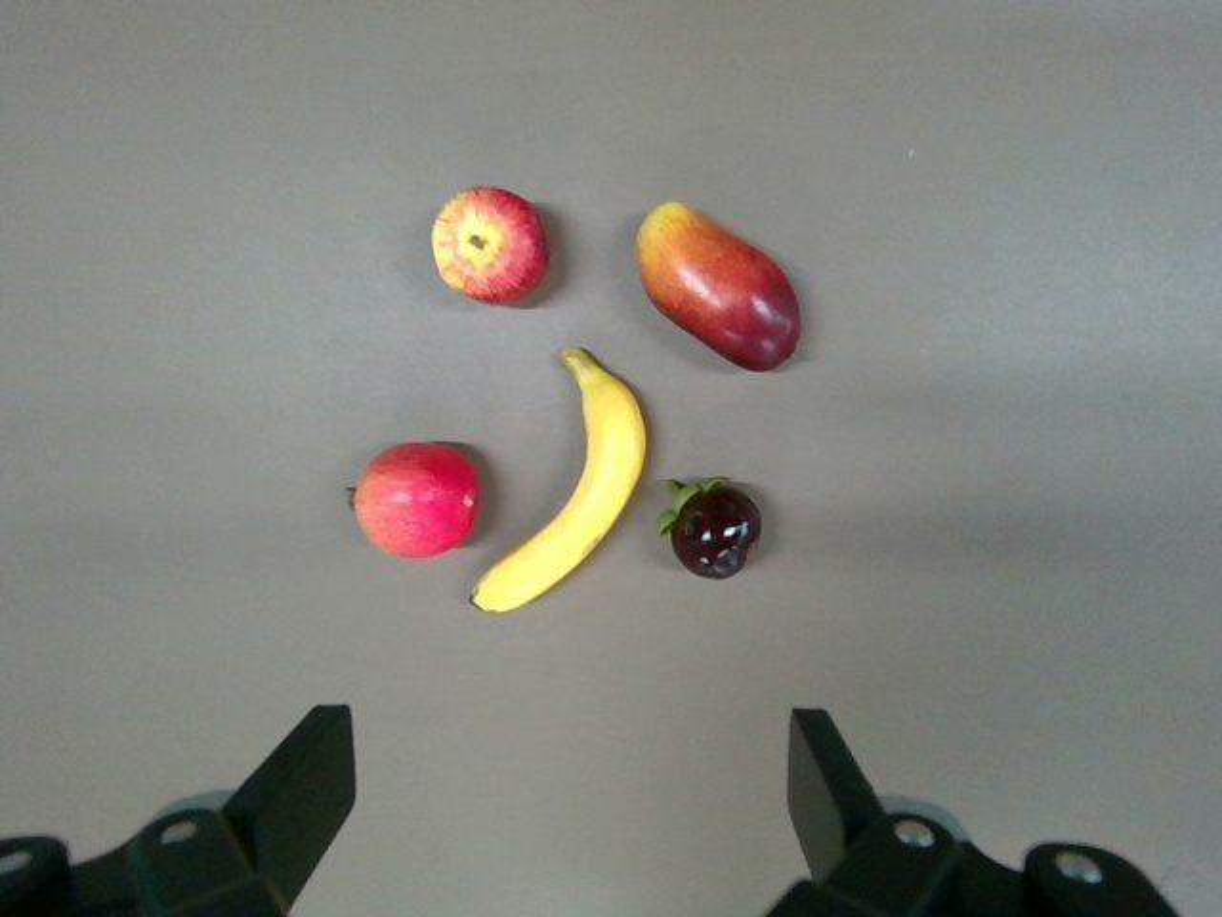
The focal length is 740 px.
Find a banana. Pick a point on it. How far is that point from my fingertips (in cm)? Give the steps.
Where the fingertips would meet: pixel (570, 746), depth ~ 16.4 cm
Banana: pixel (581, 493), depth ~ 48.5 cm
Forward = object depth - fingertip depth = 48.5 - 16.4 = 32.1 cm
Right of the fingertips ~ -1.3 cm
Down from the fingertips ~ -4.5 cm
Distance = sqrt(forward**2 + right**2 + down**2) = sqrt(32.1**2 + (-1.3)**2 + (-4.5)**2) = 32.4 cm
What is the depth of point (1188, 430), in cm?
46.9
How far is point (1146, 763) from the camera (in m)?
0.51
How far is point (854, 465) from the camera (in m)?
0.49
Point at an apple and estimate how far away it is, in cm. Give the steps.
Position in the image: (489, 245)
Opposite edges: (489, 188), (489, 302)
Size in pixels = 302 - 188 = 114 px
True size ~ 6.6 cm
Distance = focal length * true size / size in pixels = 740 * 6.6 / 114 = 42.8 cm
